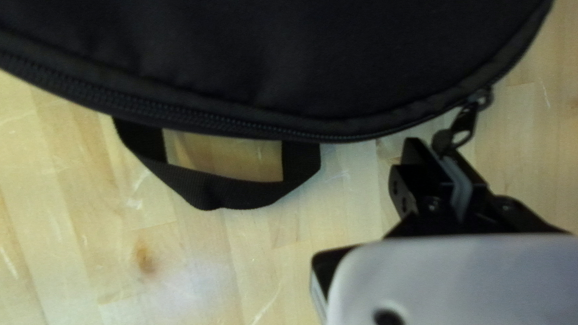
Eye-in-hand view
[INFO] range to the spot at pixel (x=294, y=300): 250 millimetres
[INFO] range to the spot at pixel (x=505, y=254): 75 millimetres
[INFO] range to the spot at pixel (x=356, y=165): 241 millimetres
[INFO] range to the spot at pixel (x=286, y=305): 249 millimetres
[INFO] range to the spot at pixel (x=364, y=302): 67 millimetres
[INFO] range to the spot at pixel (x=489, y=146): 269 millimetres
